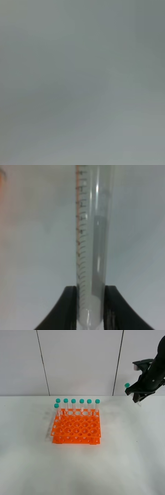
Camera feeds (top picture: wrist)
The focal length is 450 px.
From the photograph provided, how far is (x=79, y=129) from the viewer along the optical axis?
410 mm

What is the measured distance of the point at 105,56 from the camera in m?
0.460

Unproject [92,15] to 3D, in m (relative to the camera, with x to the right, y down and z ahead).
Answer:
(0.011, -0.073, 0.493)

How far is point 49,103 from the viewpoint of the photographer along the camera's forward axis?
0.426m

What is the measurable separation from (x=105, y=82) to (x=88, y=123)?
0.048m

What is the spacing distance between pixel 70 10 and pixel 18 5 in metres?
0.056

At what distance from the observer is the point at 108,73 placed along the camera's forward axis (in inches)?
17.62

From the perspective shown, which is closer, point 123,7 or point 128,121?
point 128,121

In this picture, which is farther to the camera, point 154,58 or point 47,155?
point 154,58

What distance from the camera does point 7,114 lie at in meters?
0.420

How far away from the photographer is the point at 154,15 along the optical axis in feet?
1.622

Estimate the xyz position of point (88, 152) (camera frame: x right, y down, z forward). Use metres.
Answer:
(0.006, 0.062, 0.397)

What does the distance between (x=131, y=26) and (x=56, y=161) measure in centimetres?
17.6

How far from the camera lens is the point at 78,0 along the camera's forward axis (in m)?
0.507

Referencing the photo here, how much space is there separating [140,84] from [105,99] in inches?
1.55

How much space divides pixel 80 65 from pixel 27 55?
0.054 metres

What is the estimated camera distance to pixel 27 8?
499 mm

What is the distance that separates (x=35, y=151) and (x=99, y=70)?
107 millimetres

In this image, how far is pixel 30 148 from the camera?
39.9cm

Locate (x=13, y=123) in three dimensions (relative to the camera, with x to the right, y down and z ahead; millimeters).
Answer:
(-62, 36, 414)
